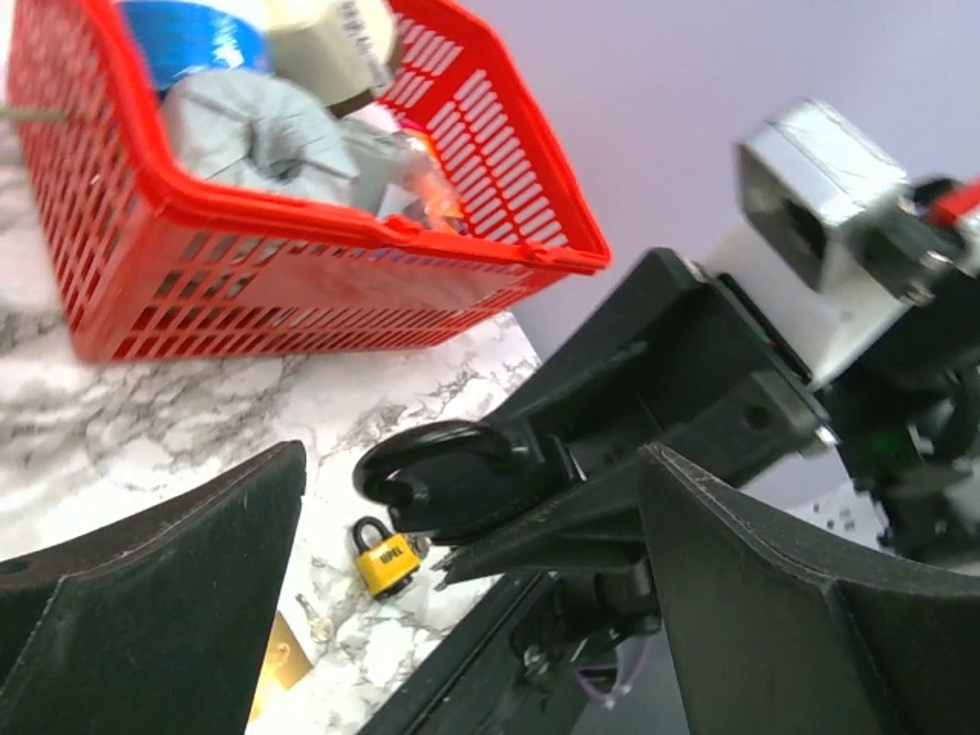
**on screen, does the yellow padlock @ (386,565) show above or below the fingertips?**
Below.

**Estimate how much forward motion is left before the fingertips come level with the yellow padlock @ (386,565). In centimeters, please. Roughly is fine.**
Approximately 12 cm.

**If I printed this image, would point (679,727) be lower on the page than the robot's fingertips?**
Yes.

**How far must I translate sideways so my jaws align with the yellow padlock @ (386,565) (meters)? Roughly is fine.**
Left by 0.09 m.

